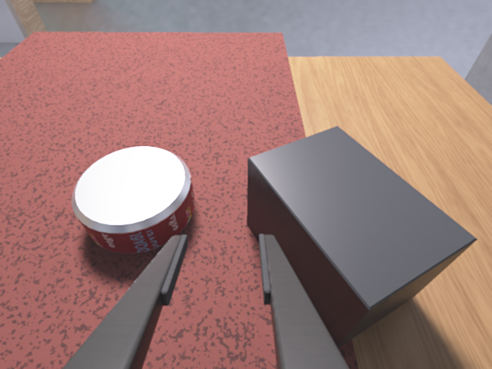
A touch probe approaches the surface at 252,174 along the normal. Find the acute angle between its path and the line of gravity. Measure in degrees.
~90°.
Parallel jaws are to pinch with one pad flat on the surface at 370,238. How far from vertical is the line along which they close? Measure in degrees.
~0°.
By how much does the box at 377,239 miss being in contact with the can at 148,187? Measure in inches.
~1.7 in.
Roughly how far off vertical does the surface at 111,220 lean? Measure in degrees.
~89°.
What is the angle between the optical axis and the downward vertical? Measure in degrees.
~42°.
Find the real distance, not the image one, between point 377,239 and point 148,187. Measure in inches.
~6.0 in.
